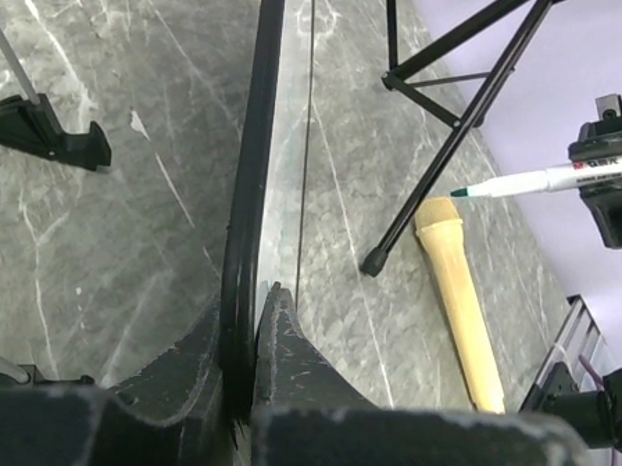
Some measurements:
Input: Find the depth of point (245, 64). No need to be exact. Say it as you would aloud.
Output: fifty centimetres
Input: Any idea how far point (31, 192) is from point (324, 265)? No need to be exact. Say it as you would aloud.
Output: twenty-five centimetres
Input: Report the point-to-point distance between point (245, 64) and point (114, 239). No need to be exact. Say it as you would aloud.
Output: twenty-four centimetres
